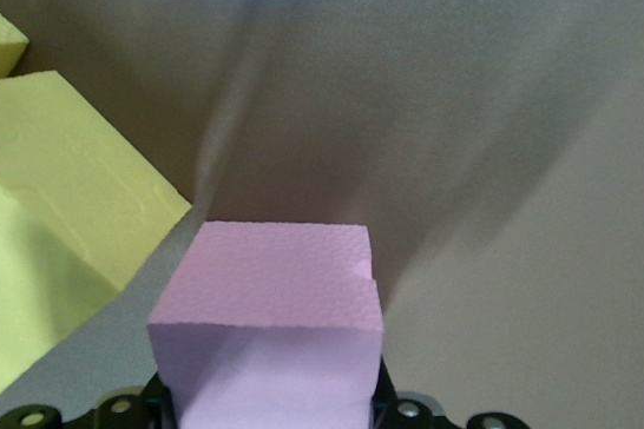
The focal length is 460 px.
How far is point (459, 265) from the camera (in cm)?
17.1
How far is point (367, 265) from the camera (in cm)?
13.6
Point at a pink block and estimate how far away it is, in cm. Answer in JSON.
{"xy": [264, 323], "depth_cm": 11.3}
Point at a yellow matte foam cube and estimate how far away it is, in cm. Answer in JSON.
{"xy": [47, 211], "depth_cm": 10.9}
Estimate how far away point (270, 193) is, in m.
0.164
